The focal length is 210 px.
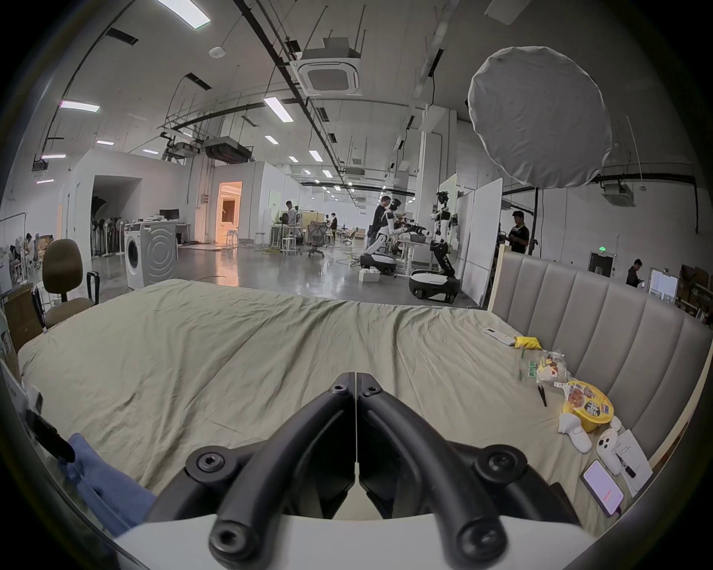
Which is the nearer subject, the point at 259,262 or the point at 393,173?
the point at 259,262

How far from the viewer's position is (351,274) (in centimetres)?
395.9

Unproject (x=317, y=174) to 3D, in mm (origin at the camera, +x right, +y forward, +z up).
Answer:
(-1510, 7244, 4222)

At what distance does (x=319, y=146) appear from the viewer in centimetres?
641.0

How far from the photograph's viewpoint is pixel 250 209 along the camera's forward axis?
633.1 centimetres

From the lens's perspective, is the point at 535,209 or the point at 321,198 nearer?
the point at 535,209

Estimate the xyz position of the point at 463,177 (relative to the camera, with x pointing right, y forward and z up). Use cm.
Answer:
(370.6, 613.7, 377.5)

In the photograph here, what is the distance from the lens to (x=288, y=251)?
5570mm

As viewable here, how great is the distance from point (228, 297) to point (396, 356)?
30.44 inches

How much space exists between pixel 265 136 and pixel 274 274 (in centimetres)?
613.0

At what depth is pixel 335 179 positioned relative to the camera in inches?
287.81

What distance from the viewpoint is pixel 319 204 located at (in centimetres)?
715.8

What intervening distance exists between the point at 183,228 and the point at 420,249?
7687mm

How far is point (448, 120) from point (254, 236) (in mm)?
7352

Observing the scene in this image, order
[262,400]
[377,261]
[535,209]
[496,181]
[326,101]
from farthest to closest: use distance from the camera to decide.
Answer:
[326,101]
[377,261]
[496,181]
[535,209]
[262,400]

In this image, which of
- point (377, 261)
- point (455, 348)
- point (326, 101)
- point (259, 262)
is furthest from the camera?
point (326, 101)

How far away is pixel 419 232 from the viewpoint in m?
2.653

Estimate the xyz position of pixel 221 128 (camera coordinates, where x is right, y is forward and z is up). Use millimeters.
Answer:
(-4670, 4920, 5410)

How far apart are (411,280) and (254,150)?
741.9 centimetres

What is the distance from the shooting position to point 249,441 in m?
0.259

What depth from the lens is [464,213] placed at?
11.130 feet

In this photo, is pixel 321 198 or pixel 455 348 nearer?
pixel 455 348

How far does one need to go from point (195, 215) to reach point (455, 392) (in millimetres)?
8200
